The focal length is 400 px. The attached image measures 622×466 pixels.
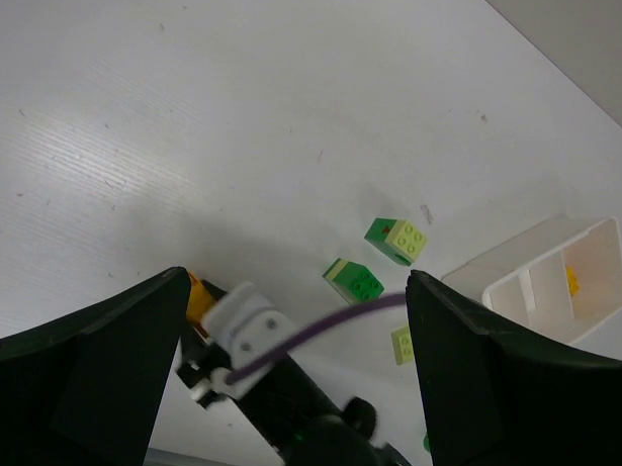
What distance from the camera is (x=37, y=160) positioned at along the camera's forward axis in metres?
0.371

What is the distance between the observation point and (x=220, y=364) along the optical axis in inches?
10.67

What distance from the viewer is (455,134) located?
0.554 meters

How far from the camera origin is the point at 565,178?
2.115ft

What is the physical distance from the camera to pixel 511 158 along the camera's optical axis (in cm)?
59.6

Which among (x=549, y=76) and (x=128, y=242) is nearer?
(x=128, y=242)

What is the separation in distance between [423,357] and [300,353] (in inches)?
15.14

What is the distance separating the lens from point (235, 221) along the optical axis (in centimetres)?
44.6

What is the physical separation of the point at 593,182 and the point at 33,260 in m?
0.809

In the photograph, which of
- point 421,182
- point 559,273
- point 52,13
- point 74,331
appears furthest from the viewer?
point 559,273

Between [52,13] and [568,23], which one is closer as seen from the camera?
[52,13]

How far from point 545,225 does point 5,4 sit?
714mm

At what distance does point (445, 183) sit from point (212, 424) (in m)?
0.429

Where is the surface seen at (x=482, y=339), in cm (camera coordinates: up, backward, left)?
(-2.2, -8.1, -3.5)

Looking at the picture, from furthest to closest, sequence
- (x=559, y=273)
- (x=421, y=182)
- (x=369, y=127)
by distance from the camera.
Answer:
1. (x=559, y=273)
2. (x=421, y=182)
3. (x=369, y=127)

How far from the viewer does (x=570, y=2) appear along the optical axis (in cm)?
50.3

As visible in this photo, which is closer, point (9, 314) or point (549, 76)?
point (9, 314)

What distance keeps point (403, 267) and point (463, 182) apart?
0.153m

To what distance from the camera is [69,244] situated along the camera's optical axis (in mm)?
386

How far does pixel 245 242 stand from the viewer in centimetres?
45.2

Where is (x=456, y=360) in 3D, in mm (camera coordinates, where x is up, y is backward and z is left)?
(-30, -94, -35)

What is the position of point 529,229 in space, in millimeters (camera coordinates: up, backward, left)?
(5, -616, -339)

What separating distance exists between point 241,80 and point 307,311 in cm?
28.0
